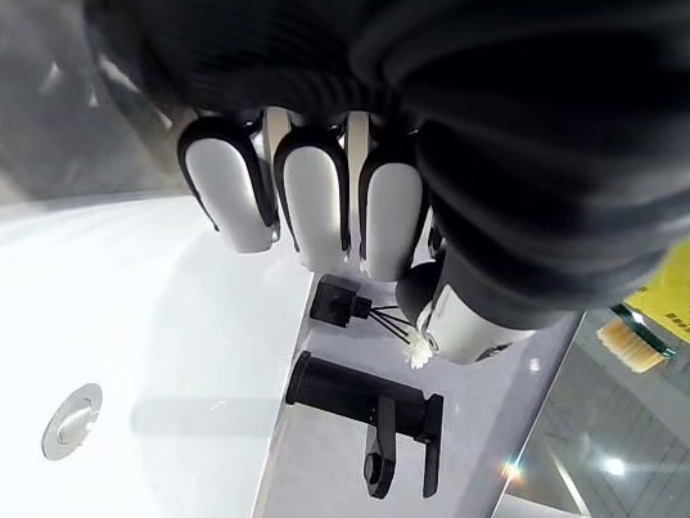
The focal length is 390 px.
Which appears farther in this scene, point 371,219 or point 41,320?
point 41,320

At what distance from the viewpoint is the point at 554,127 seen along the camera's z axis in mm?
57

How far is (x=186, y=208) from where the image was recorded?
169 mm

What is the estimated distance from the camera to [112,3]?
113mm

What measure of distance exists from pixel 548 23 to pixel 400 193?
48 mm

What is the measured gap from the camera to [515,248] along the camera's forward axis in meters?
0.069

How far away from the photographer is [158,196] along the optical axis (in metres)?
0.149

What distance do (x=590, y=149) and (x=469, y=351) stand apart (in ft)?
0.205

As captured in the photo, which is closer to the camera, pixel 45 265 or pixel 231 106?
pixel 231 106

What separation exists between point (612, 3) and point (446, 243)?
0.155ft

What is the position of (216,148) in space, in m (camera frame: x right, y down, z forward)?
(-0.030, -0.025, 0.093)

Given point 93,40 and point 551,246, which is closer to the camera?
point 551,246

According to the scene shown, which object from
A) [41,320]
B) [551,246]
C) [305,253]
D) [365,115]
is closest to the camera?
[551,246]

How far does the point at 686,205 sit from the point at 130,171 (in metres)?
0.145

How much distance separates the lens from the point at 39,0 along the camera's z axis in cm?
9.9

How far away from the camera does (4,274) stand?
5.00 inches

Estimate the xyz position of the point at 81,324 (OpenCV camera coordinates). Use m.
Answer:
(-0.106, 0.027, 0.165)

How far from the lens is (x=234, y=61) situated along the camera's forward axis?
0.260 ft

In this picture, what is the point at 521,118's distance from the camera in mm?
60

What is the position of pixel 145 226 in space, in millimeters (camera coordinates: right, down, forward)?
(-76, -12, 156)

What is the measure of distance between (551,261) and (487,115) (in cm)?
2.8

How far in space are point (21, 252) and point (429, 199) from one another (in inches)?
4.91

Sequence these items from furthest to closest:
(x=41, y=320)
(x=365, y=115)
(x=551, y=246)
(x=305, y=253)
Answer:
(x=41, y=320), (x=305, y=253), (x=365, y=115), (x=551, y=246)
